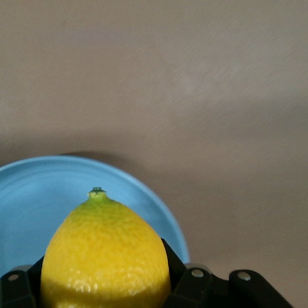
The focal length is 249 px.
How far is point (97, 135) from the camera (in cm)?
19.6
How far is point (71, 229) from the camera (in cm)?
10.6
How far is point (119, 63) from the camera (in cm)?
18.9
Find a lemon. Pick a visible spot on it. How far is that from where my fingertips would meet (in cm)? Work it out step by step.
Where the fingertips would meet: at (113, 245), depth ≈ 16.4 cm
Lemon: at (105, 253), depth ≈ 9.5 cm
Ahead = object depth - fingertip depth = 9.5 - 16.4 = -6.9 cm
Right of the fingertips ≈ 0.1 cm
Down from the fingertips ≈ -2.2 cm
Distance = √(ahead² + right² + down²) = √((-6.9)² + 0.1² + (-2.2)²) = 7.2 cm
